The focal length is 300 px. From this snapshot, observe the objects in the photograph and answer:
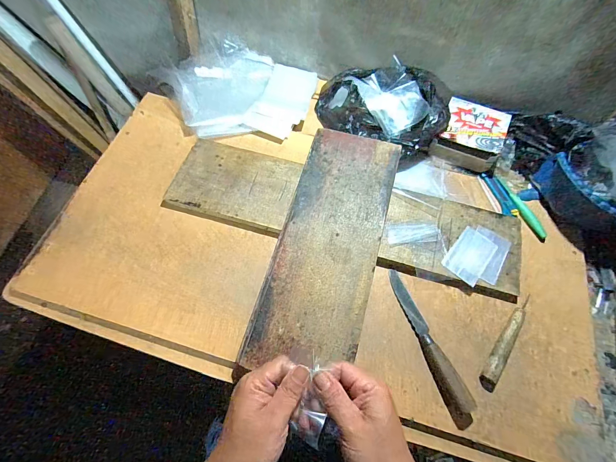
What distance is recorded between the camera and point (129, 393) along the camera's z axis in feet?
1.693

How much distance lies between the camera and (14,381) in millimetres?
438

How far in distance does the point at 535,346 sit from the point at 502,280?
0.120 metres

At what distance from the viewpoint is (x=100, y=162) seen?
2.153 ft

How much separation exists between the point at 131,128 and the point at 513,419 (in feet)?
3.127

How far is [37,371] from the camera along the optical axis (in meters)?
0.461

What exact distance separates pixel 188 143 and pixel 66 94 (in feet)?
2.809

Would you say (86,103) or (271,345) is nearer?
(271,345)

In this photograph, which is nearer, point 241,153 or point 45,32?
point 241,153

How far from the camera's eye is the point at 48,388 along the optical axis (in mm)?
461

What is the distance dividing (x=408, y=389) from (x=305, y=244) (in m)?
0.295

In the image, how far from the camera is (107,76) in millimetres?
1026

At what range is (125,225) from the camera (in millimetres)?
599

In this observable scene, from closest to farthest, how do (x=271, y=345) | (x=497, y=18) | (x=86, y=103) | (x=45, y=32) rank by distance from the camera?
1. (x=271, y=345)
2. (x=497, y=18)
3. (x=45, y=32)
4. (x=86, y=103)

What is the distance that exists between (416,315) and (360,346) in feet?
0.375

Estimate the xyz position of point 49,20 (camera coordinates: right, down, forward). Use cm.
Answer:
(-78.6, -63.9, 90.7)

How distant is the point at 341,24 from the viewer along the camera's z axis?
25.85 inches

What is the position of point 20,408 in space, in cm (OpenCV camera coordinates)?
(-41.5, 25.5, 43.1)

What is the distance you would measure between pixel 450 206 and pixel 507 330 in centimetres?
24.6

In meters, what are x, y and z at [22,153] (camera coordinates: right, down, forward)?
(-1.564, -0.427, 1.637)

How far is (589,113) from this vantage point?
64.5cm

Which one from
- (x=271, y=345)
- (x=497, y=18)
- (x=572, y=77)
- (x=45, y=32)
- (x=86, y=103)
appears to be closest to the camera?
(x=271, y=345)

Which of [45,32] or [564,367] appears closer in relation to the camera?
[564,367]
